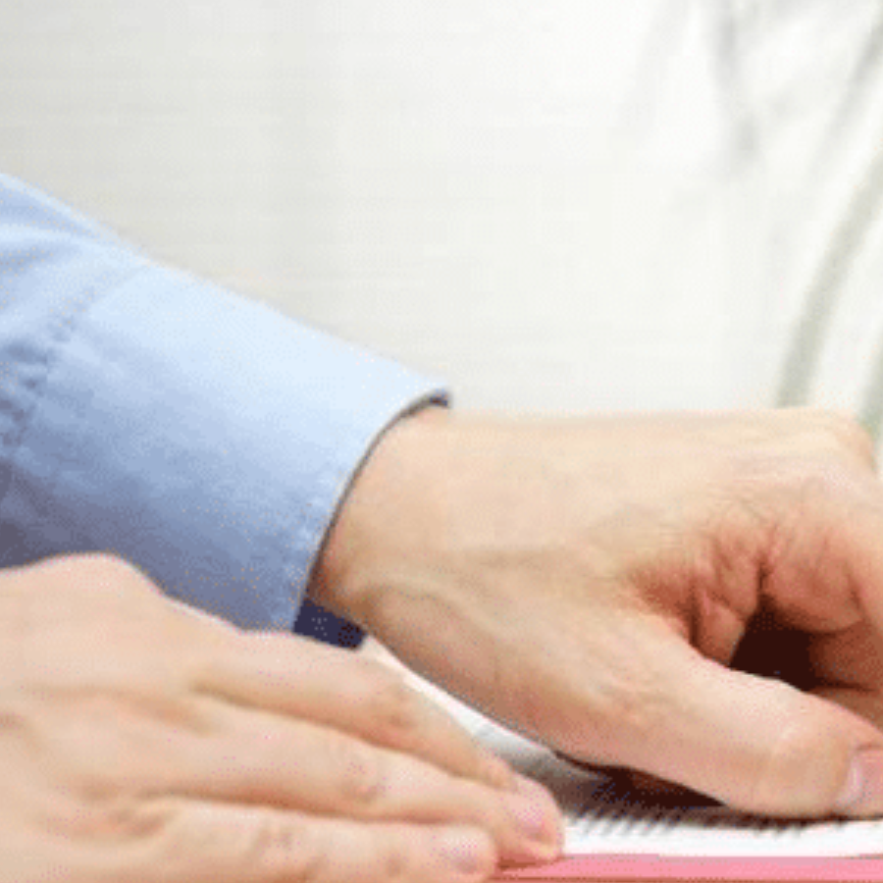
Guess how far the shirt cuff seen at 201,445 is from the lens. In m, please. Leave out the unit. 0.708
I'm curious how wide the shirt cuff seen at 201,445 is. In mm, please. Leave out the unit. 62
